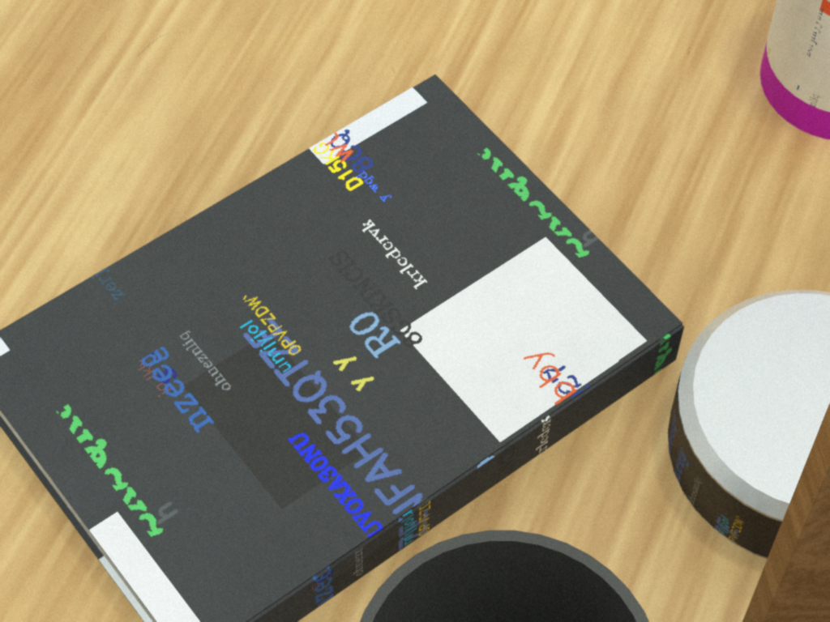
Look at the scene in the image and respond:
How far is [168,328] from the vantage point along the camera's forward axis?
59.4cm

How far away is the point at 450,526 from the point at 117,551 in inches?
4.10

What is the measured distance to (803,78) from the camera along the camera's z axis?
0.65 meters

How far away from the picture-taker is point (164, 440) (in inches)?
22.50

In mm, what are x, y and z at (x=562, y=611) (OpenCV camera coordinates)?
(39, 79, 484)

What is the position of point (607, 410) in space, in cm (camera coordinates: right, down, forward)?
(6.3, 3.2, 60.4)

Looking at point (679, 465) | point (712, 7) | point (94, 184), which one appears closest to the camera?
point (679, 465)

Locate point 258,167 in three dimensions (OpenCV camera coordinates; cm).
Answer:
(-5.6, -5.1, 65.6)

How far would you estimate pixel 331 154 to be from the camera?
0.63 metres

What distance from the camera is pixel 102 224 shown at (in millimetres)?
642

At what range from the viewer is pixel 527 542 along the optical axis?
0.47 meters

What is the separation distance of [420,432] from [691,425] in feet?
0.27

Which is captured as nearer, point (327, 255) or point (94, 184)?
point (327, 255)

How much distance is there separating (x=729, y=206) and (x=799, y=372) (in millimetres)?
95

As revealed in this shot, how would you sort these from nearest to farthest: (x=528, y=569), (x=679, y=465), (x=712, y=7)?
(x=528, y=569)
(x=679, y=465)
(x=712, y=7)

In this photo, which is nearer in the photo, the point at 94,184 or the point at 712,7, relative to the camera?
the point at 94,184

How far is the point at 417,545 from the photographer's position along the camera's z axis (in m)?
0.58

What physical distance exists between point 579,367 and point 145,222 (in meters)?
0.16

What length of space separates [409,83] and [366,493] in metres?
0.18

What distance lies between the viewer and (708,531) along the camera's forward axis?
1.905 feet

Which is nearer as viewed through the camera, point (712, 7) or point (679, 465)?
point (679, 465)

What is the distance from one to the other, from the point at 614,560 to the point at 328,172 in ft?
0.54

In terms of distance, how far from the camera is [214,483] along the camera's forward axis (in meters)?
0.56
